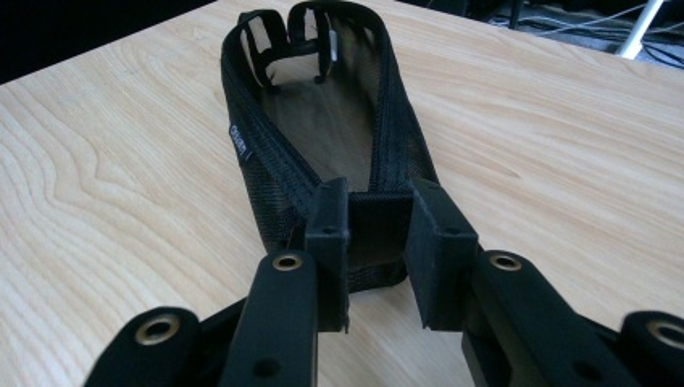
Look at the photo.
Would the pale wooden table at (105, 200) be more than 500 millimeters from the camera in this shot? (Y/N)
N
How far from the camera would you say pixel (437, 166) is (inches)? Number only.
8.7
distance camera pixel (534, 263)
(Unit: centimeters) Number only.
17.1
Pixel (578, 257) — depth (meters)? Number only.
0.172
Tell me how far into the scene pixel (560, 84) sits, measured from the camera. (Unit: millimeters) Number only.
275
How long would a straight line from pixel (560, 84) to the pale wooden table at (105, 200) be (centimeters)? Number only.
33.6
